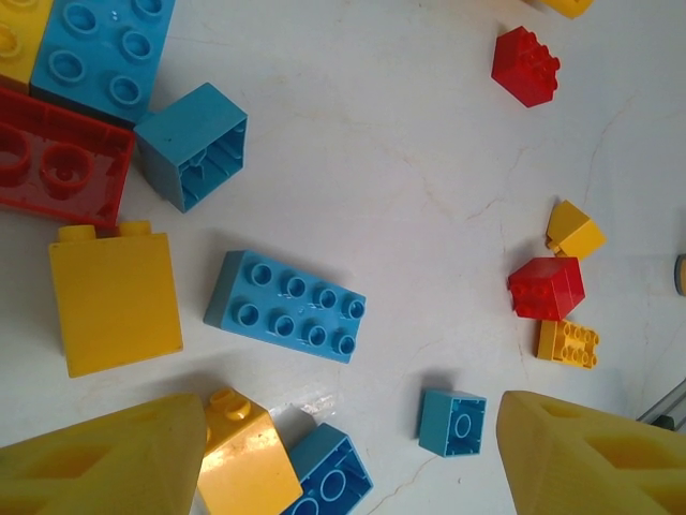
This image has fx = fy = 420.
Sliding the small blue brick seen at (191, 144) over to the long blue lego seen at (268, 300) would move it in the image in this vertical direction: down.
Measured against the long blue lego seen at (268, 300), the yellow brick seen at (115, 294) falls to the left in the image.
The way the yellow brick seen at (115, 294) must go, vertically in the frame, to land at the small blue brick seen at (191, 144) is up.
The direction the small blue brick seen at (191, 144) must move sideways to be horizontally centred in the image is right.
